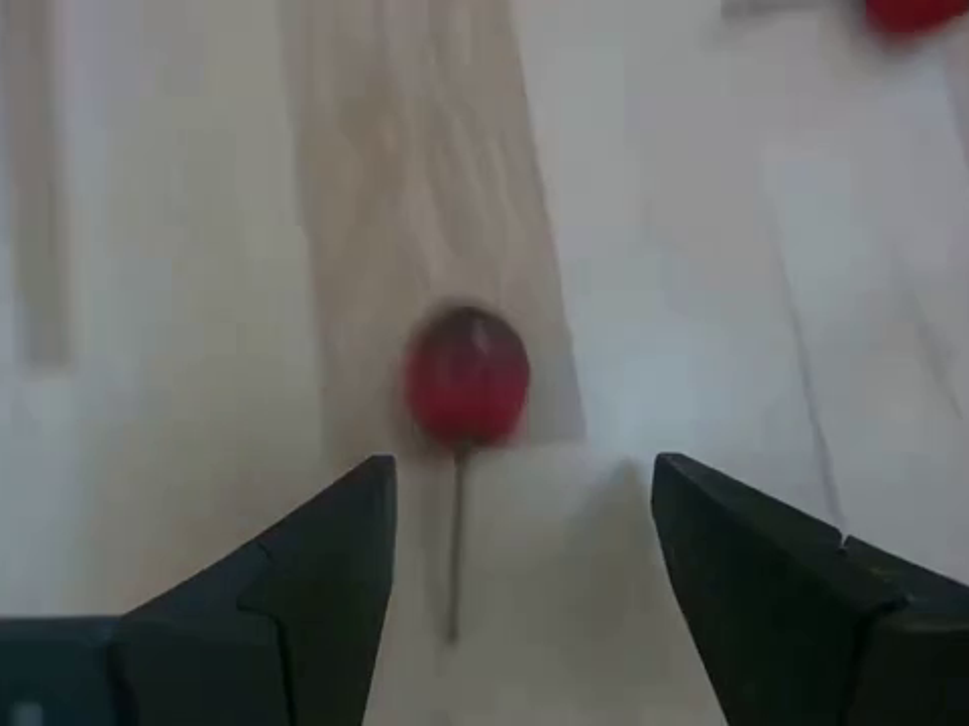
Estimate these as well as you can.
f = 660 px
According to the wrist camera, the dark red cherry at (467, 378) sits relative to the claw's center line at 16 millimeters up.
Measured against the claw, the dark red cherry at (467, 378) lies left.
